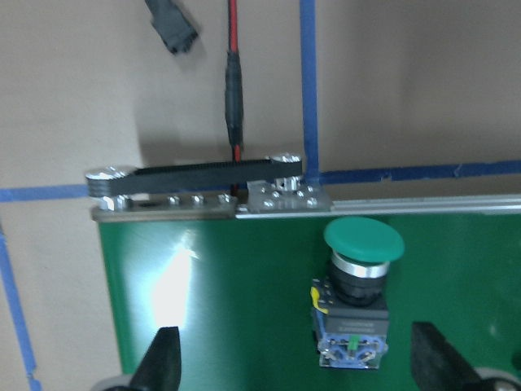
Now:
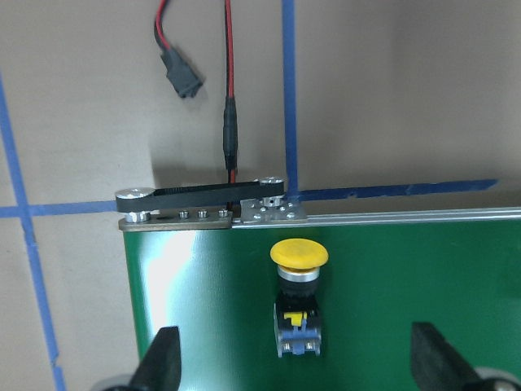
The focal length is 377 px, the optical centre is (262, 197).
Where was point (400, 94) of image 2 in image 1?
[451, 47]
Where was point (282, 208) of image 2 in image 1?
[299, 193]
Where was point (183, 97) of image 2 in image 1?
[174, 52]
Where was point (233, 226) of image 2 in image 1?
[237, 215]
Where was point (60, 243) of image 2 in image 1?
[32, 235]
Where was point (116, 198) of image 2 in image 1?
[86, 178]
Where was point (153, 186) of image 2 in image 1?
[139, 165]
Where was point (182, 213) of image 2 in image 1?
[172, 199]
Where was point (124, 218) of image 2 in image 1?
[98, 205]
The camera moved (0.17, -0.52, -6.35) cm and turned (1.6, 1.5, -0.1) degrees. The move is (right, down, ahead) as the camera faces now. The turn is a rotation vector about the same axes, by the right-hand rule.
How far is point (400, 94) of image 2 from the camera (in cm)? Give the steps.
Match in image 1: (451, 47)
Lens distortion: small
Corrected for the turn = (451, 47) rotated by (-1.6, -1.5, 0.1) degrees = (437, 61)
Disparity in x = 437 - 400 = 37 px
Pixels from centre = 437 - 262 = 175 px
Depth = (focal length * move right - pixels from centre * move ahead) / disparity = (377 * 0.17 - 175 * (-6.35)) / 37 = (64.09 - (-1111.25)) / 37 = 1175.34 / 37 = 31.8 cm
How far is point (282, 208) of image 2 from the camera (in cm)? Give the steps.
Match in image 1: (299, 193)
Lens distortion: small
Corrected for the turn = (299, 193) rotated by (-1.6, -1.5, 0.1) degrees = (289, 204)
Disparity in x = 289 - 282 = 7 px, too small to triangulate
Depth ≈ 29.9 cm
